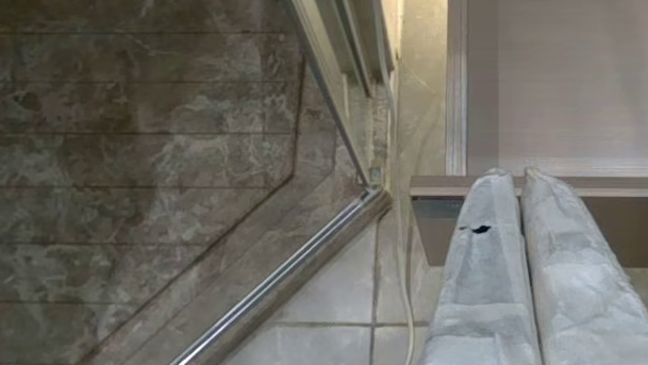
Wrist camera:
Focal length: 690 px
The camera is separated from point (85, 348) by 35 inches.
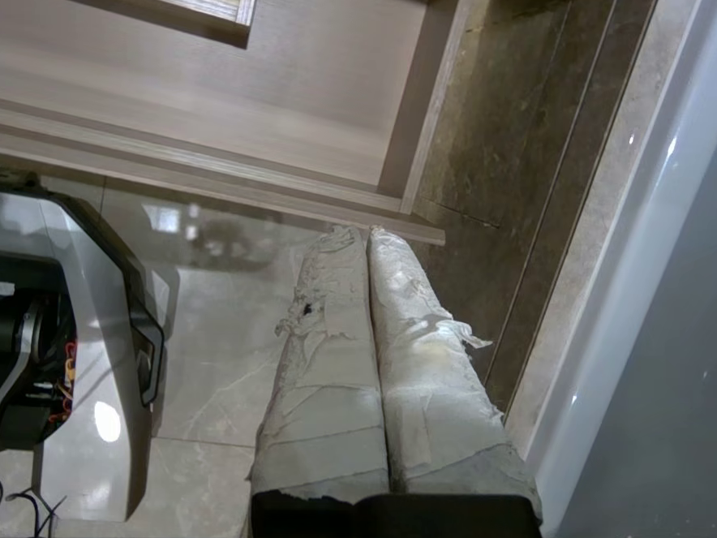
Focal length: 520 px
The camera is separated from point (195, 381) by 45 inches.
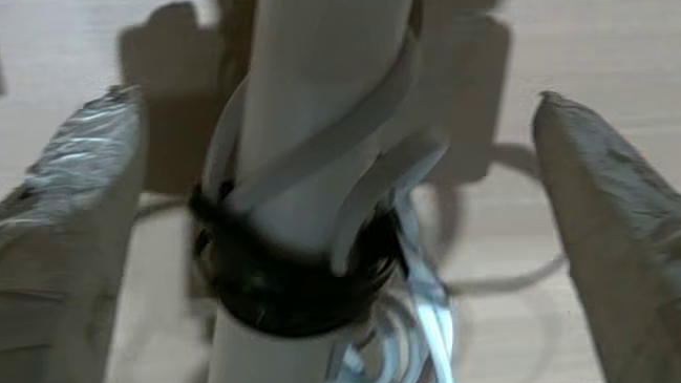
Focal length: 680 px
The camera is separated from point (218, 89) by 8 inches.
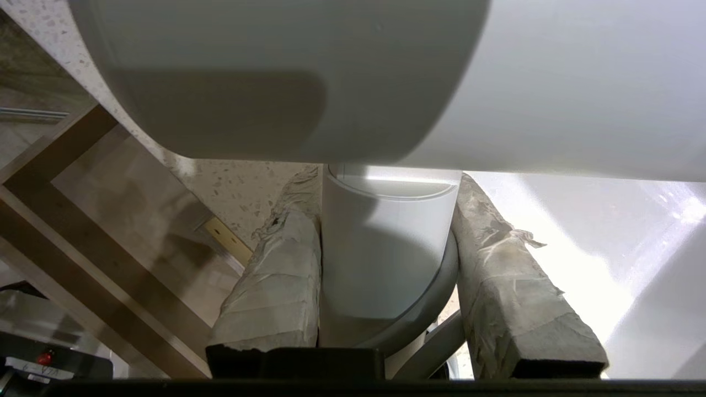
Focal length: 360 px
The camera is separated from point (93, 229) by 28 inches.
